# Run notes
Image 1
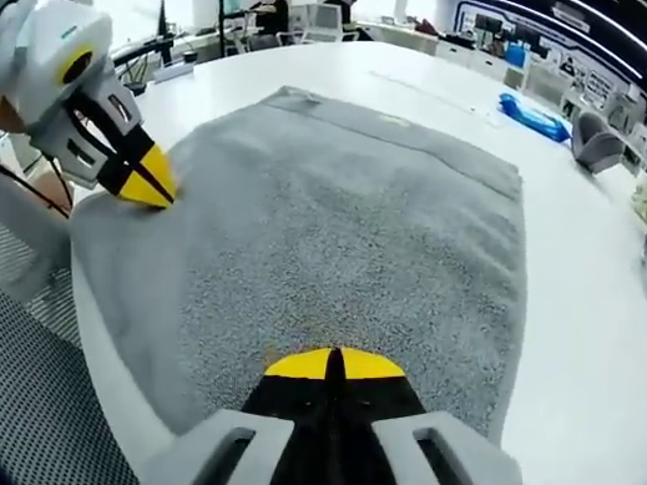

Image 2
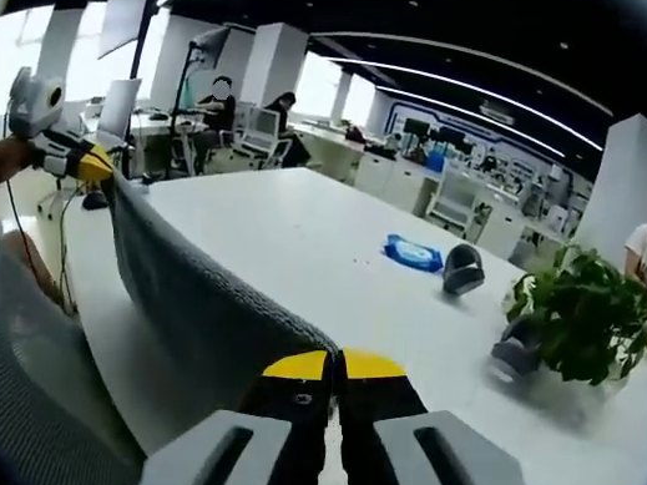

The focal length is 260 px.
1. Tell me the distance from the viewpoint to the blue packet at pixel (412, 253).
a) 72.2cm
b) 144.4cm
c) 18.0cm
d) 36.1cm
a
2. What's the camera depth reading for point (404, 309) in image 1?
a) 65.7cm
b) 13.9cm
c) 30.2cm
b
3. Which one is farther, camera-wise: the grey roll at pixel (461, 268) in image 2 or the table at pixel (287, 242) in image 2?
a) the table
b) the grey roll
a
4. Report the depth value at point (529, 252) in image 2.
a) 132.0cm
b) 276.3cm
b
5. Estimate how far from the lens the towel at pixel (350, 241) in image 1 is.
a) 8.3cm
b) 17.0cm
b
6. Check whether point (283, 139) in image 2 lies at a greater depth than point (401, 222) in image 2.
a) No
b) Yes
b
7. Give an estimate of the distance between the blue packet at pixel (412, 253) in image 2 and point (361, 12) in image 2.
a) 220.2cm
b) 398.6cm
b
